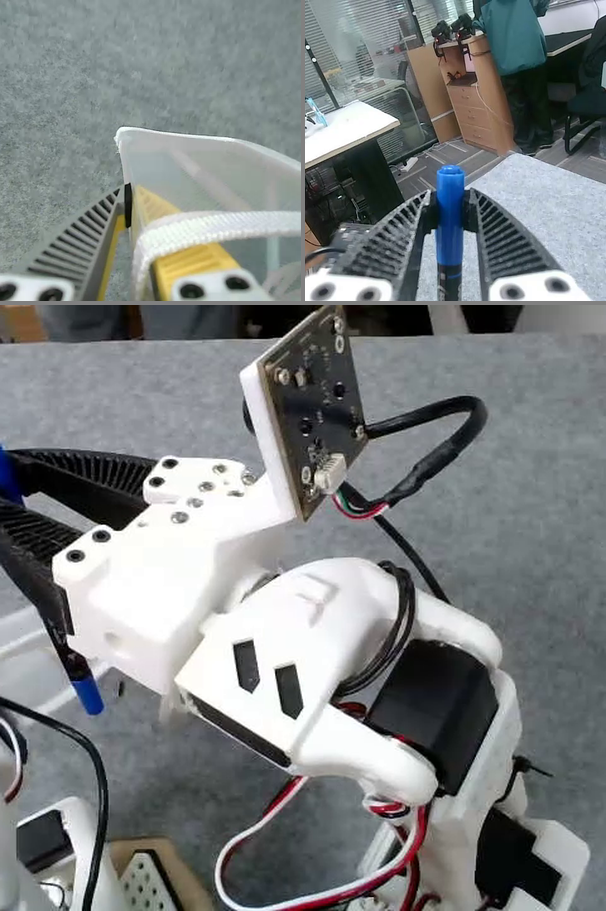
Operator: Find the distance between the blue pen at (451,182) and the camera. Answer in a sentence.
Robot: From the lens, the blue pen at (451,182) is about 0.12 m away.
Operator: which one closer to camera, the spot at (450,239) or the spot at (563,162)? Answer in a sentence.
Robot: In the depth comparison of the spot at (450,239) and the spot at (563,162), the closer one is the spot at (450,239).
Operator: What's the extra depth of the spot at (404,156) beyond the spot at (558,225)? Answer in a sentence.
Robot: From the camera, the spot at (404,156) is more distant than the spot at (558,225) by 2.04 m.
